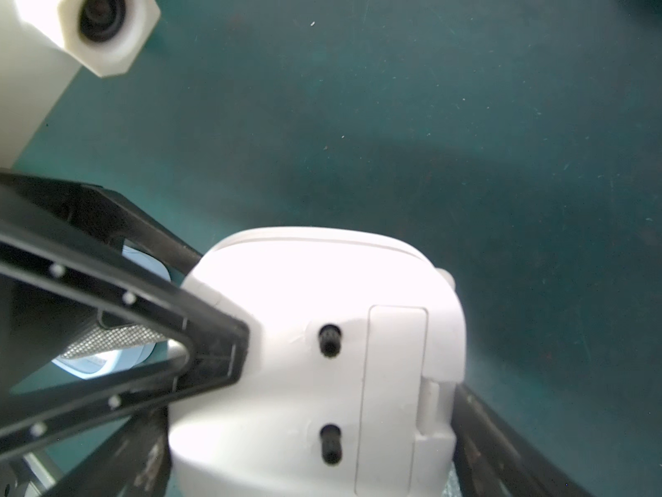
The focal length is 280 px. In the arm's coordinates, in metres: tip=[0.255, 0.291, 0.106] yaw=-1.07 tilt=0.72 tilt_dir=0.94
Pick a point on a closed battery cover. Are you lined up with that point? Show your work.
Closed battery cover: pixel (393, 387)
Going straight down, the gripper lands at: (306, 403)
Offset right in the picture ≈ 0.029 m
Offset up in the picture ≈ 0.011 m
Picture right, in the arm's axes = (cos(yaw), sin(yaw)) = (cos(-1.07), sin(-1.07)) = (0.480, -0.877)
Picture up, in the arm's axes = (-sin(yaw), cos(yaw)) = (0.877, 0.480)
Move = offset right × picture right + offset up × picture up = 0.029 × (0.480, -0.877) + 0.011 × (0.877, 0.480) = (0.024, -0.020) m
Target = tip + move = (0.255, 0.291) + (0.024, -0.020) = (0.279, 0.271) m
Length of the move = √(0.024² + (-0.020)²) = 0.031 m
Lined up (within 0.02 m)? 0.031 ≥ 0.02, so no
